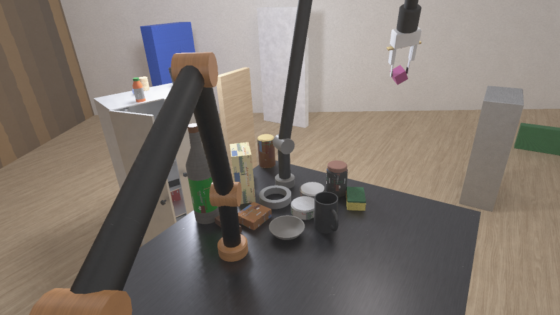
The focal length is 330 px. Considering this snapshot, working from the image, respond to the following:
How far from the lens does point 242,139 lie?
258.8 centimetres

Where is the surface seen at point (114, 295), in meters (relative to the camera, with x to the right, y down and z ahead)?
(-0.152, 0.127, 0.305)

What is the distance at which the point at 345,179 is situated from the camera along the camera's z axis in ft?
3.505

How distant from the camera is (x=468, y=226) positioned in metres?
0.937

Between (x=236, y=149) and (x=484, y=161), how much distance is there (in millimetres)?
1889

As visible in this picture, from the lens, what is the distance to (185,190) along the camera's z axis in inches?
80.51

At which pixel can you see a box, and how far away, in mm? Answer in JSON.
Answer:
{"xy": [243, 170], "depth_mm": 1029}

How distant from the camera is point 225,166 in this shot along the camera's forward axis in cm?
72.0

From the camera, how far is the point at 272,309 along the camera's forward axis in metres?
0.715

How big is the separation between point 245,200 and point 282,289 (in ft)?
1.224

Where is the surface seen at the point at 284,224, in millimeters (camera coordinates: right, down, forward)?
(14, 194, 965)

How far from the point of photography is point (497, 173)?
2.189 m

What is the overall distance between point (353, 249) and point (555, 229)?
2022mm

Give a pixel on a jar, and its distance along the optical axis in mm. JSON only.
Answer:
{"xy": [337, 178], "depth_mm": 1053}

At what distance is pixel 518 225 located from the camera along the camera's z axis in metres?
2.164

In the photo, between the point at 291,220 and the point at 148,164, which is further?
the point at 291,220

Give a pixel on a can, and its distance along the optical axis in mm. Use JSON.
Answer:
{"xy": [303, 207], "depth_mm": 989}

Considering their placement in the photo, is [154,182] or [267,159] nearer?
[154,182]

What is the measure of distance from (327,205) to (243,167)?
29.3 centimetres

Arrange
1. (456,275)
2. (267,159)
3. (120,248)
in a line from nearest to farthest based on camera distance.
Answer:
(120,248), (456,275), (267,159)
